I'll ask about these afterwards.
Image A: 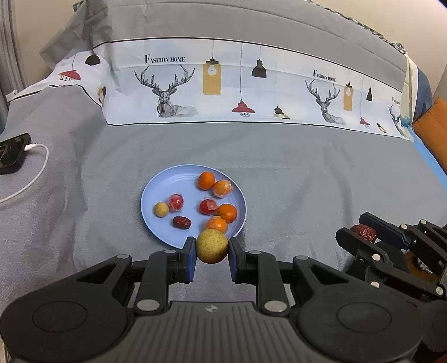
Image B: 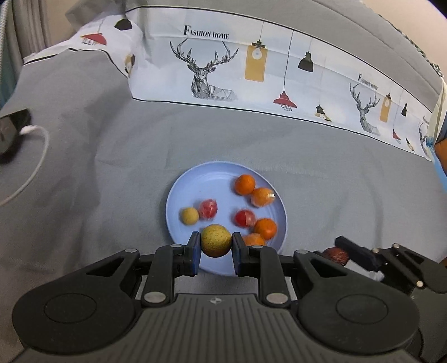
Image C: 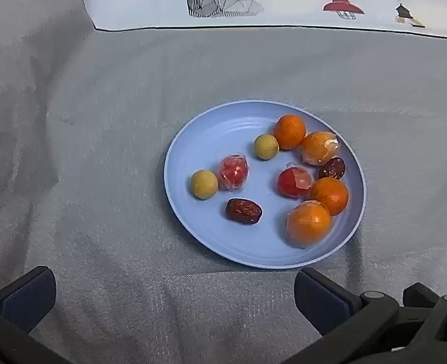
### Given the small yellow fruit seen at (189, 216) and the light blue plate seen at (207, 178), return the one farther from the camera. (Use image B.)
The light blue plate.

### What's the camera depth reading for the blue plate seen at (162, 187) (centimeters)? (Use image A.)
About 41.8 cm.

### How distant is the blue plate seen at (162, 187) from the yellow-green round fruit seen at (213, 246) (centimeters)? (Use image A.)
About 31.6 cm.

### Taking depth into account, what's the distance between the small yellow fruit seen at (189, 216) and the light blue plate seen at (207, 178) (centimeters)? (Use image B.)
About 8.3 cm.

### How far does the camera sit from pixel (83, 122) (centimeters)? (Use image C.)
About 39.0 cm.

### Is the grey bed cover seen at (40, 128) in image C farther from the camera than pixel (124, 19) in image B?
No.

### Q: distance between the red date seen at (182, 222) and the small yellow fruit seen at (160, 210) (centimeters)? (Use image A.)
About 4.6 cm.

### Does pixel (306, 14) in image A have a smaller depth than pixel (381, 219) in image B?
No.

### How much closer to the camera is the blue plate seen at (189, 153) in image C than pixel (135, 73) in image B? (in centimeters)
6.4 cm.

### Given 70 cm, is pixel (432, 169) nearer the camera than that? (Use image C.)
Yes.

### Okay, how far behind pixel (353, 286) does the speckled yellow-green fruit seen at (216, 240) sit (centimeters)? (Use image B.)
About 7.0 cm.

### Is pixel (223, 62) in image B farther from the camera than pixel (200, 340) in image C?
Yes.

